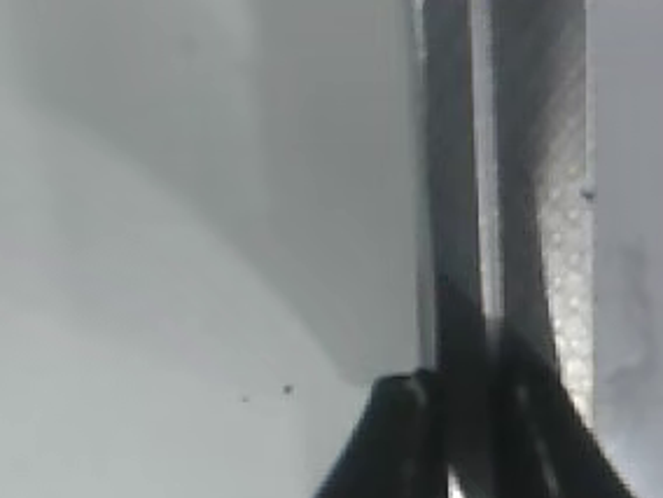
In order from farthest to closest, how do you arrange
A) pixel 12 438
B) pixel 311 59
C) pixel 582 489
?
1. pixel 12 438
2. pixel 311 59
3. pixel 582 489

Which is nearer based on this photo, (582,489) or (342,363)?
(582,489)

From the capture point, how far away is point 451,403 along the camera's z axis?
130 mm

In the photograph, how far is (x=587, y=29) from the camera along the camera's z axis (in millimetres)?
112

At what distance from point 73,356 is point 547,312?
5.2 centimetres

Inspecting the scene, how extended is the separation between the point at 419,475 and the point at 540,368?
0.036m

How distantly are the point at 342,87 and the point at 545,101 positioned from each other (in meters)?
0.021

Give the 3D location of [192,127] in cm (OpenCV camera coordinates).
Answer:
(-1.4, -1.2, 11.8)

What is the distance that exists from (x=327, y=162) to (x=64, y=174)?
1.06 inches

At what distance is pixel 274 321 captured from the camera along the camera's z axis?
12.8cm

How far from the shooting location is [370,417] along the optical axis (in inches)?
4.23

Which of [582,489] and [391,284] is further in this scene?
[391,284]

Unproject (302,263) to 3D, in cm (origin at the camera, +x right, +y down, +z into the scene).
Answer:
(-0.3, 0.1, 12.5)

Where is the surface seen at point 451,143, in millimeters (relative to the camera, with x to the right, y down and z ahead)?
(12, -11, 117)

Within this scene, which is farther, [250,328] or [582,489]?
[250,328]

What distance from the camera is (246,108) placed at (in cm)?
11.7

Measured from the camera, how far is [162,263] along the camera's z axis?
125 mm

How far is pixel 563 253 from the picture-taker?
12.2cm

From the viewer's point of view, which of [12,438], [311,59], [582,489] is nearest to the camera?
[582,489]

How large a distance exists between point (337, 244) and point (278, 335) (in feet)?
0.043

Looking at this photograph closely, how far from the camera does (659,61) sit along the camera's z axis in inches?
4.45

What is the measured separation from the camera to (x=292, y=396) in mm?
133
